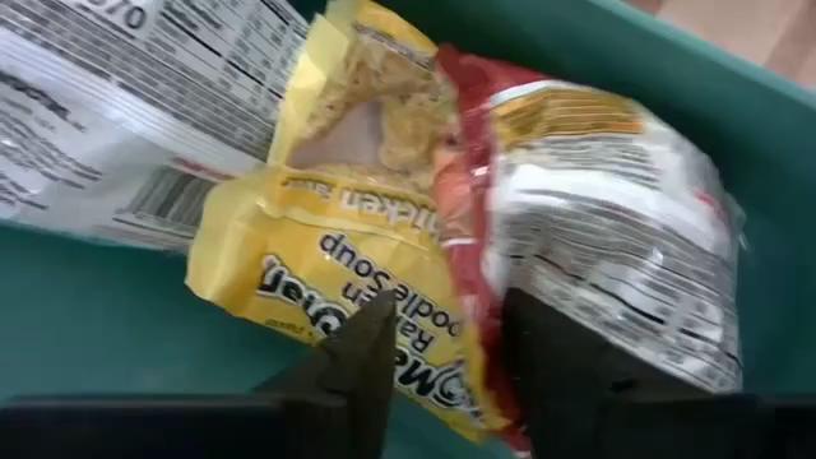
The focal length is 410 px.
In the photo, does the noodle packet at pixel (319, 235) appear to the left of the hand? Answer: yes
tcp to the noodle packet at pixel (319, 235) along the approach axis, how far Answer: 1.5in ahead.
